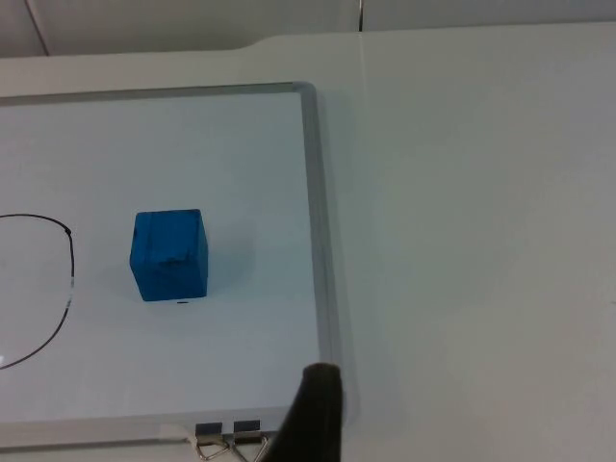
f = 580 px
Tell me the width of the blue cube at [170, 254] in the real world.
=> about 57 mm
